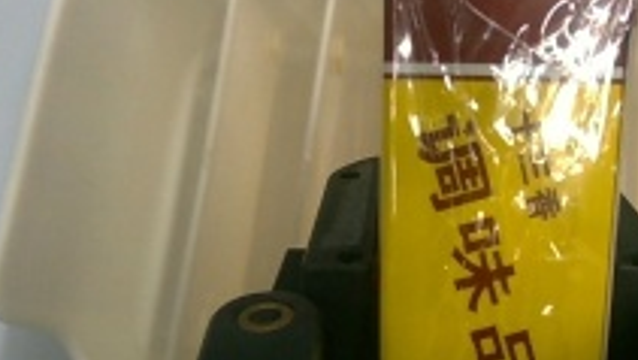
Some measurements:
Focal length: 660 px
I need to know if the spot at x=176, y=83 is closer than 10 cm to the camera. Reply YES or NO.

NO

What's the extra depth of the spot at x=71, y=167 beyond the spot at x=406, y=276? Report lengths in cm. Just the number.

11.6

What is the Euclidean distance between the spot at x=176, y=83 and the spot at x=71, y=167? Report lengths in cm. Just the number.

7.5

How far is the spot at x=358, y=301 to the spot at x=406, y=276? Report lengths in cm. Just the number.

0.8

